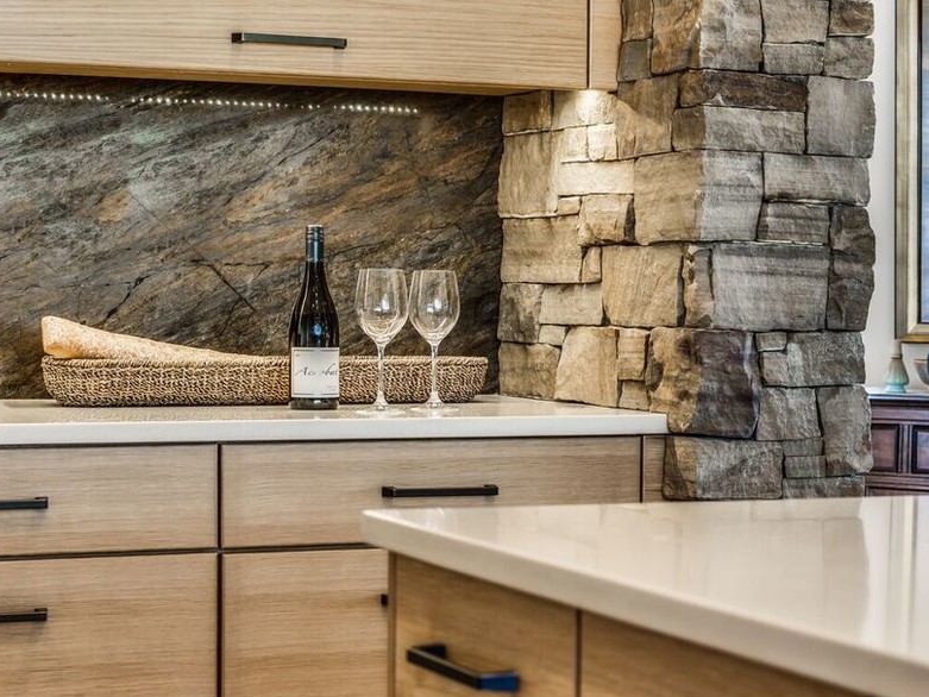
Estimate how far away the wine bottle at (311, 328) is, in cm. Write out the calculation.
Edges: (314, 224), (313, 410)
True size ≈ 33.4 cm
Size in the image = √((314 − 313)² + (410 − 224)²) = 186 px
Focal length ≈ 1550 px
Depth = focal length × true size / size in the image = 1550 × 33.4 / 186 = 278.3 cm
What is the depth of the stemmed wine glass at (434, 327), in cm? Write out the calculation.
Edges: (434, 269), (434, 409)
True size ≈ 25.3 cm
Size in the image = 409 − 269 = 140 px
Depth = focal length × true size / size in the image = 1550 × 25.3 / 140 = 280.1 cm
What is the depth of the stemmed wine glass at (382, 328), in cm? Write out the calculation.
Edges: (381, 268), (381, 416)
True size ≈ 26.5 cm
Size in the image = 416 − 268 = 148 px
Depth = focal length × true size / size in the image = 1550 × 26.5 / 148 = 277.5 cm
